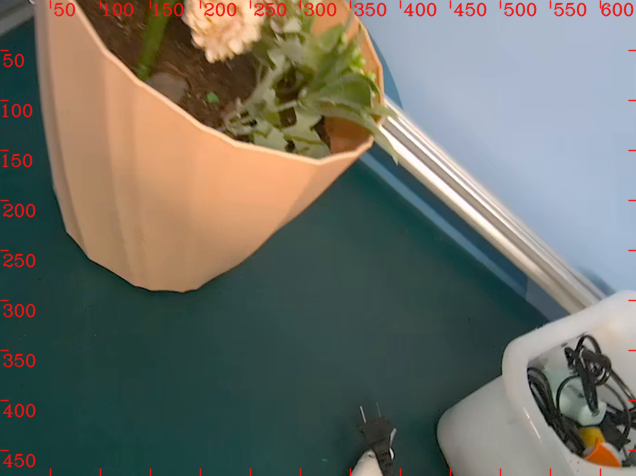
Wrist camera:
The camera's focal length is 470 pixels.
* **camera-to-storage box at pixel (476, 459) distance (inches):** 14.7
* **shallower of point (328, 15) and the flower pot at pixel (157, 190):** flower pot at pixel (157, 190)
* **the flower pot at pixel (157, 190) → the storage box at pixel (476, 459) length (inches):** 12.4
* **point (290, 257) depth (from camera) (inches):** 16.8
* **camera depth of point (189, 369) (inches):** 13.0
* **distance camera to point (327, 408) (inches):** 14.7
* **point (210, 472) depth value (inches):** 11.9
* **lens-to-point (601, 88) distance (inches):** 18.3
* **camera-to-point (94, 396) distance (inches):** 11.5
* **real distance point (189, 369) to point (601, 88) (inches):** 17.3
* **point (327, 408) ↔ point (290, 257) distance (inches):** 5.1
